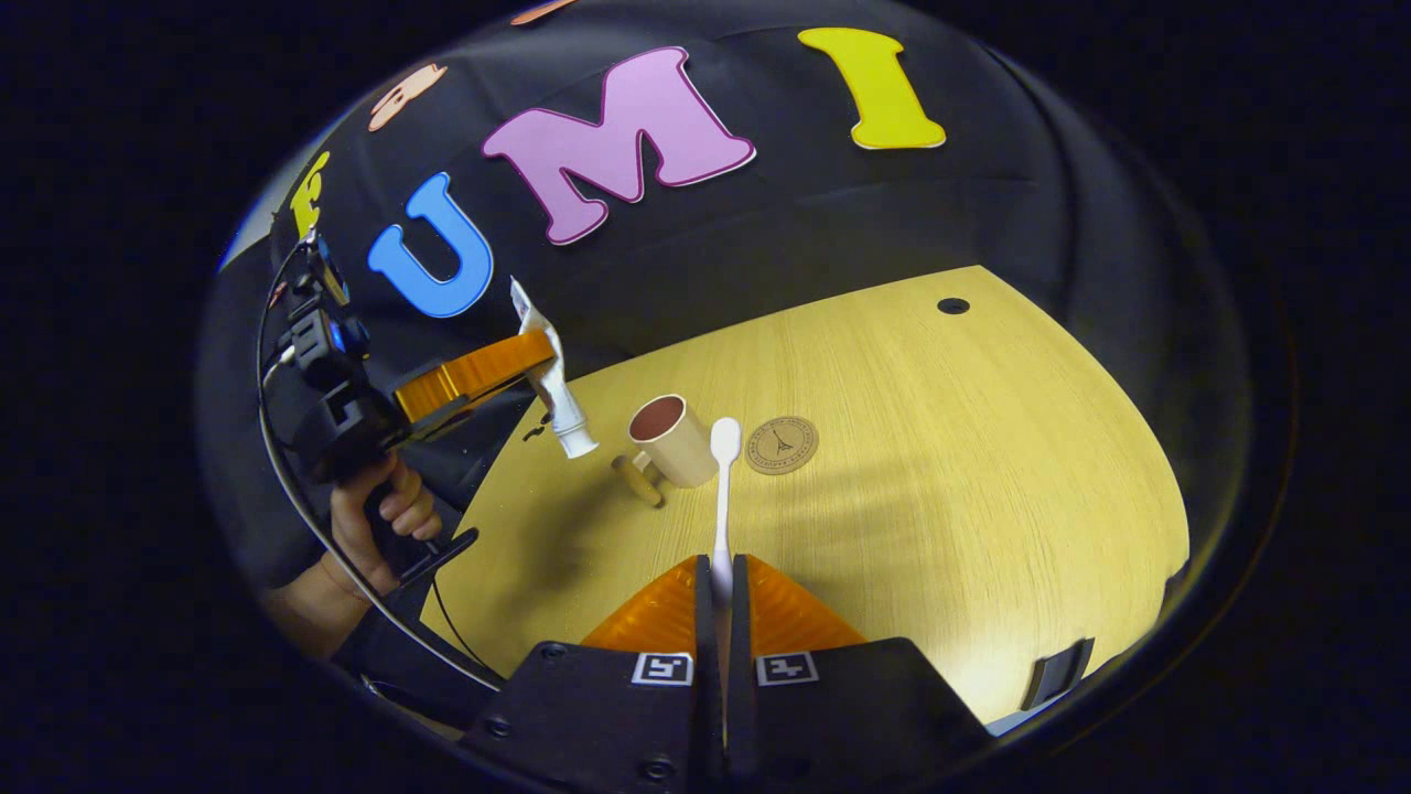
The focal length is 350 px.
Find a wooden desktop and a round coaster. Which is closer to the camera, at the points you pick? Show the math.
Wooden desktop: at (938, 463), depth ≈ 28.8 cm
Round coaster: at (781, 443), depth ≈ 40.3 cm
Depths: 28.8 < 40.3
Closer: wooden desktop
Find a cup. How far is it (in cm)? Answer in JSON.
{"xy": [671, 439], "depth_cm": 35.8}
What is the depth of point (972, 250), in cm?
47.0
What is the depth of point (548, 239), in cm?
49.6
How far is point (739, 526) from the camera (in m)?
0.34
